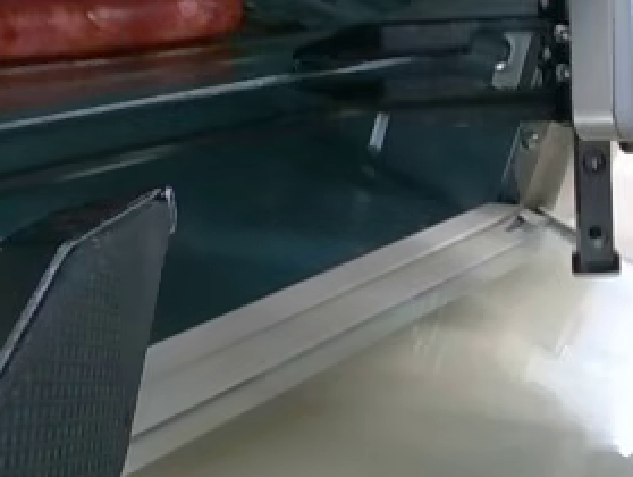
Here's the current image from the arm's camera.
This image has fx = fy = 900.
**Question:** quick q: the red sausage at (x=73, y=21) farther from cam than the spot at (x=282, y=400)? Yes or no?
**Answer:** Yes

**Question:** Do you think the spot at (x=123, y=400) or the spot at (x=545, y=455) is closer to the camera?
**Answer:** The spot at (x=123, y=400)

**Question:** How far is the spot at (x=112, y=253) from where the picture was taken, in cm?
**Answer:** 8.7 centimeters

**Question:** Camera distance of the spot at (x=196, y=30), in cm?
**Answer:** 34.1 centimeters

**Question:** Taking 20 centimeters as the threshold, is the spot at (x=178, y=375) beyond it from the camera? Yes or no?
**Answer:** Yes

**Question:** What's the camera depth reading for the spot at (x=393, y=430), in cm?
**Answer:** 26.4 centimeters

